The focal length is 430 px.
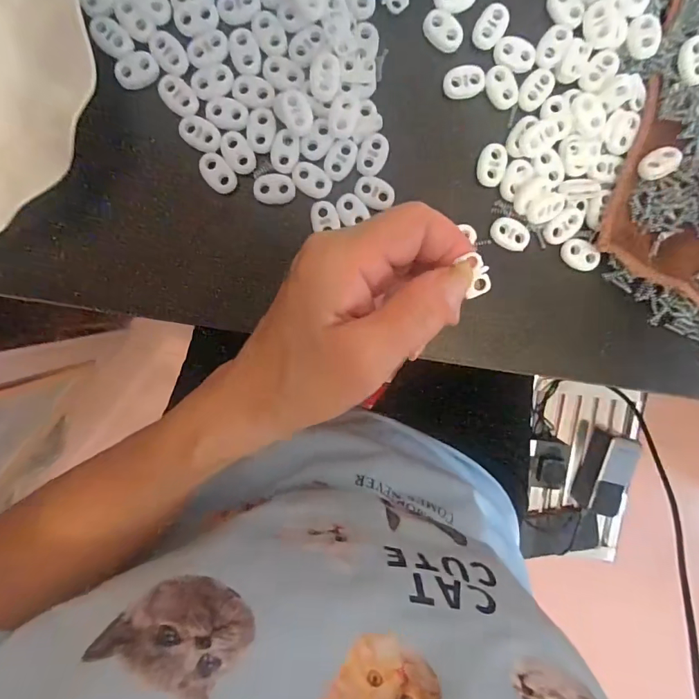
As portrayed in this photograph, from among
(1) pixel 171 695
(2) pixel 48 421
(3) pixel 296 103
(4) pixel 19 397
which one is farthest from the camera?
(2) pixel 48 421

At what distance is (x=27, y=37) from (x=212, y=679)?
313 mm

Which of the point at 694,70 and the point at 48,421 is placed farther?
the point at 48,421

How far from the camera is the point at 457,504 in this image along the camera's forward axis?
32.5 centimetres

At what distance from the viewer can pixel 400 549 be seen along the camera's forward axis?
23.7cm

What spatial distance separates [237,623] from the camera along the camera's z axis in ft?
0.582

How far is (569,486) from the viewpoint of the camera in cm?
72.9

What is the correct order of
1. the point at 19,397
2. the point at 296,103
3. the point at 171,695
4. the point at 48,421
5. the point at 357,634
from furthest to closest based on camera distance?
1. the point at 48,421
2. the point at 19,397
3. the point at 296,103
4. the point at 357,634
5. the point at 171,695

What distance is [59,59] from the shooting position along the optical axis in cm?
22.0

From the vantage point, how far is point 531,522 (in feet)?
2.293

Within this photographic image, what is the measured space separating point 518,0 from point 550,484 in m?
0.625

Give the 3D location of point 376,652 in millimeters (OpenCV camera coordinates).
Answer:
(11, 127, 181)

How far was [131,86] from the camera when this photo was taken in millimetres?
228

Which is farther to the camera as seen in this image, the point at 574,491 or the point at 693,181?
the point at 574,491

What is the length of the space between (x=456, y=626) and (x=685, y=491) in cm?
146.7

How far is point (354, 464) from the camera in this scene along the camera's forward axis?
1.058 ft

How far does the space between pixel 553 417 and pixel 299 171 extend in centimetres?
63.7

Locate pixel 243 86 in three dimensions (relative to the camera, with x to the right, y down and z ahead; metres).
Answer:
(-0.056, -0.140, 0.230)

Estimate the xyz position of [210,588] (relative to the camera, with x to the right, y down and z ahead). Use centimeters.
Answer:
(-6.1, 10.5, 19.0)

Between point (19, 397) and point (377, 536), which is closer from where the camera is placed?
point (377, 536)

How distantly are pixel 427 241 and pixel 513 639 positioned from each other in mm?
182

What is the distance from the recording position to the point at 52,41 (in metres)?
0.219

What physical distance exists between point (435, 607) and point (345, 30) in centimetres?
29.3
